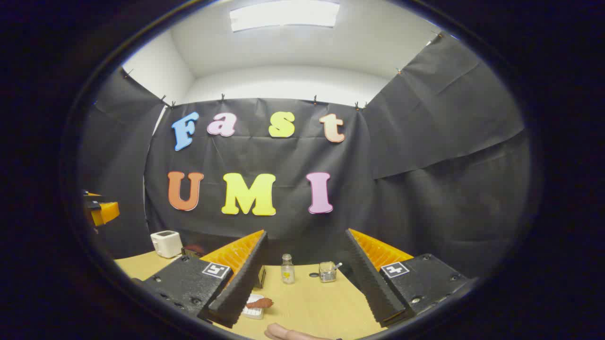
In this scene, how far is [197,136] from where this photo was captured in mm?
901

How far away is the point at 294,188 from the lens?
96.7 centimetres

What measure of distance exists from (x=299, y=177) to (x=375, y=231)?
2.294ft

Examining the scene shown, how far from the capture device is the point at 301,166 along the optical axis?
1.000 meters

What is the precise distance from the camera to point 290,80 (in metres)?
1.549

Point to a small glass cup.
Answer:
(327, 272)

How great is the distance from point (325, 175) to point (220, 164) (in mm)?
721

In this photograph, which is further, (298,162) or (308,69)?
(308,69)

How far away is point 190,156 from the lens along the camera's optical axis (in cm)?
86.1

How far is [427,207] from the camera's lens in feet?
1.834

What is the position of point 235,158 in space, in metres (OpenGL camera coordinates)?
(-0.463, 0.114, -0.954)

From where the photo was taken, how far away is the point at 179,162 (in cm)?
82.4

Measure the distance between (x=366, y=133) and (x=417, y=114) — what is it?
1.714ft

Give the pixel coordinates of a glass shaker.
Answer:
[287, 269]

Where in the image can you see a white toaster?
(166,243)

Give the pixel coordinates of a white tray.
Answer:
(253, 312)

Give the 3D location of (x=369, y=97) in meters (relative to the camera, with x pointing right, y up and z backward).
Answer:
(0.871, 1.137, -1.642)

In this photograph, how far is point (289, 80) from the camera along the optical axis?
1.547m

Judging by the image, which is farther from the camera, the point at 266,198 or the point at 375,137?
the point at 375,137

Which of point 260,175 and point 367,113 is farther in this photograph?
point 367,113

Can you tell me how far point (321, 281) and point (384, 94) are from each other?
1.445 meters
